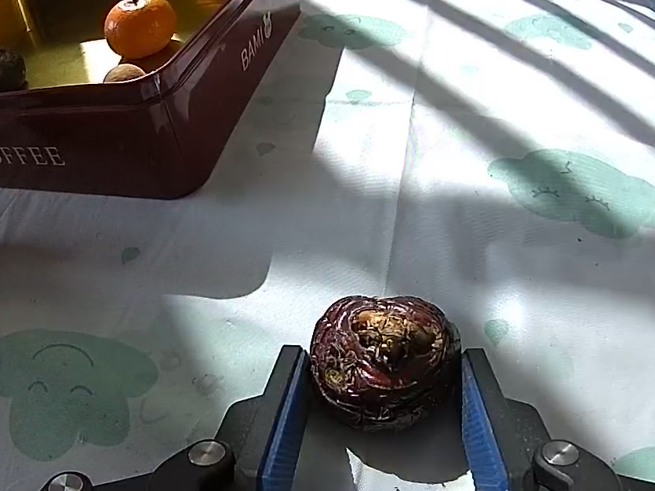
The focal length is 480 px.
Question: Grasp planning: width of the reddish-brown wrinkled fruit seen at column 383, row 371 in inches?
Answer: 1.4 in

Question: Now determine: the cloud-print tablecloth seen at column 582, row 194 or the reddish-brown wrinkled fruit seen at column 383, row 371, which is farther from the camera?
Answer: The cloud-print tablecloth

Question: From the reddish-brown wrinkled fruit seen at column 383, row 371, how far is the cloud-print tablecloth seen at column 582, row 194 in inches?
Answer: 4.4 in

